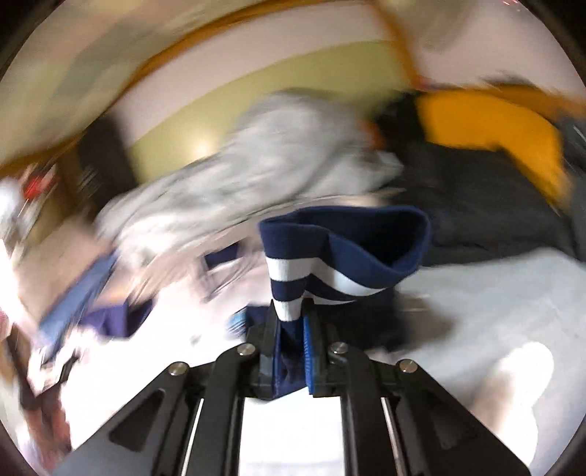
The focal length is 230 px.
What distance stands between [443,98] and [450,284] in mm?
587

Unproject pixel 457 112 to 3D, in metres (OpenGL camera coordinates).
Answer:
(0.448, 0.361, -0.394)

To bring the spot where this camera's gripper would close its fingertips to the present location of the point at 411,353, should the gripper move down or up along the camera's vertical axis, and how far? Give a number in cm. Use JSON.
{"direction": "down", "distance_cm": 7.1}

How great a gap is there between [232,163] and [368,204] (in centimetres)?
46.3

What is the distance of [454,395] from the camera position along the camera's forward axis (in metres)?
0.123

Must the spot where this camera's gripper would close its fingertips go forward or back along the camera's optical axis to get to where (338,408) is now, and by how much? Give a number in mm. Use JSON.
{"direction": "forward", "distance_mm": 34}

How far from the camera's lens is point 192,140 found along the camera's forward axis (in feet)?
3.079

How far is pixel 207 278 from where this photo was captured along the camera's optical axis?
498 mm

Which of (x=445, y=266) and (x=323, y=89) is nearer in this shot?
(x=445, y=266)

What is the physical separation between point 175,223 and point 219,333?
0.518m

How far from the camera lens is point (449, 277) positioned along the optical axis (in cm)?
23.9

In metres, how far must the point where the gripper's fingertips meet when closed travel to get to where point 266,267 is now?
0.321

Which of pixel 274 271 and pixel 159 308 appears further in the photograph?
pixel 159 308

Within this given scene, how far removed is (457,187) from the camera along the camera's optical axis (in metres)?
0.239

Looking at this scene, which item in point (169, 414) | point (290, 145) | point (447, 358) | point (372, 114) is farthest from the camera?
point (372, 114)

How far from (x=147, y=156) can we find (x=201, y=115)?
38.4cm

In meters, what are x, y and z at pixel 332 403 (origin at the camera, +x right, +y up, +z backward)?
(0.039, -0.146, -0.171)

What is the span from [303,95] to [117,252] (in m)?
1.210

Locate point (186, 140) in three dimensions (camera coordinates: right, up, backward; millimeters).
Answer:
(-516, 528, -937)

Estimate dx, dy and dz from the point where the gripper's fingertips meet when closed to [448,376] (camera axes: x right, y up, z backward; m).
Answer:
(0.143, -0.082, -0.014)

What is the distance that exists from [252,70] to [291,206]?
713 millimetres

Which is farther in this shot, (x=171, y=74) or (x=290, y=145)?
(x=171, y=74)

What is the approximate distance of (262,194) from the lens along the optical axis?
638 millimetres

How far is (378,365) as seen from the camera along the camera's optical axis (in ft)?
0.218

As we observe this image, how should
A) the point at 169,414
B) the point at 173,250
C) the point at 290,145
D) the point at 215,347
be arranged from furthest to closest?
1. the point at 173,250
2. the point at 290,145
3. the point at 215,347
4. the point at 169,414

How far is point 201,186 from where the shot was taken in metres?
0.751

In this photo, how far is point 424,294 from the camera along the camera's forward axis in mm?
239
